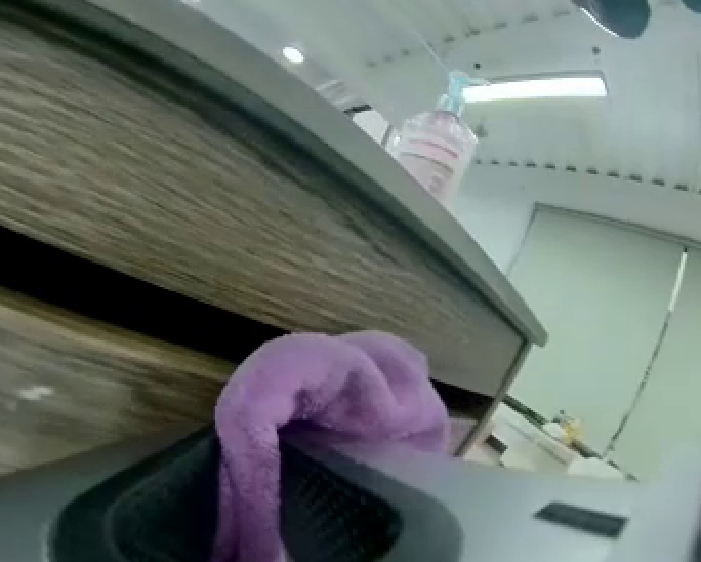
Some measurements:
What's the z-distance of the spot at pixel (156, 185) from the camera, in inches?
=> 2.4 inches
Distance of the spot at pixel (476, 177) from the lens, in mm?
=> 4175 millimetres
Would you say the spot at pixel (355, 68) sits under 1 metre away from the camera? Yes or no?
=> no
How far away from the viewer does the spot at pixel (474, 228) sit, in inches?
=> 158.9 inches
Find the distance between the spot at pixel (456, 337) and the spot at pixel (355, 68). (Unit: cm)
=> 361.7 centimetres
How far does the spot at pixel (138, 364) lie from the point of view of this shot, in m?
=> 0.076 metres
